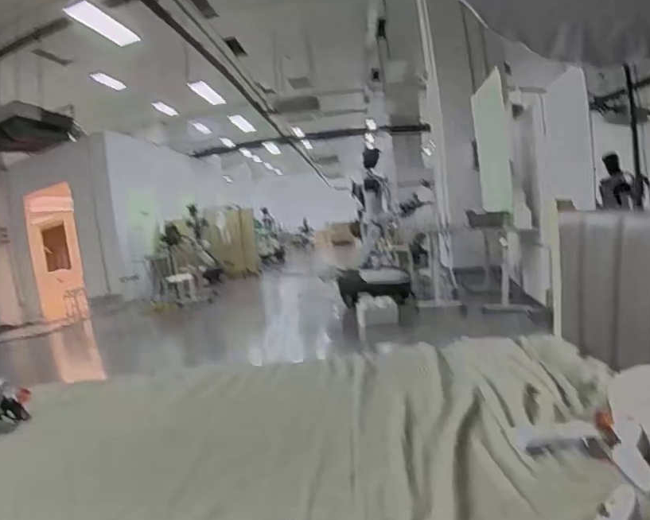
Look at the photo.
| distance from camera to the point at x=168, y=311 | 5.83 m |
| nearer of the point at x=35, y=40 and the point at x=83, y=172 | the point at x=35, y=40 |
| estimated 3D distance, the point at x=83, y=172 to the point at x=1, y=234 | 1.88 m |
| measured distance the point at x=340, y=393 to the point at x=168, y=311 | 5.38 m |
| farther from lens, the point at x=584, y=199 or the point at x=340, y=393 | the point at x=584, y=199 |
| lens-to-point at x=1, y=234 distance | 6.78 m |
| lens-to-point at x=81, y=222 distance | 6.97 m |
